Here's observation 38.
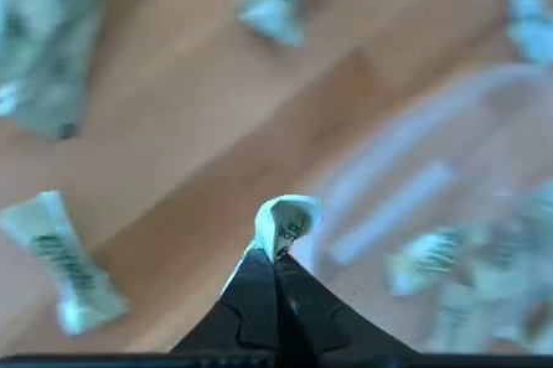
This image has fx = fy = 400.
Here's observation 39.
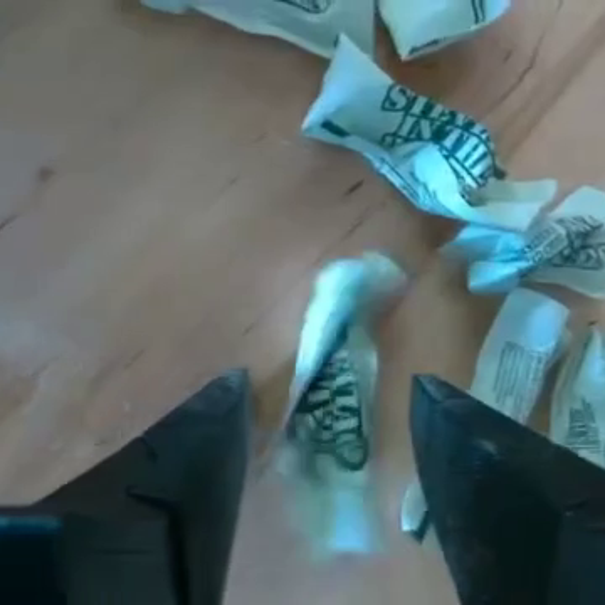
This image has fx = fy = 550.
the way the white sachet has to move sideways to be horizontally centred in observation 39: left.
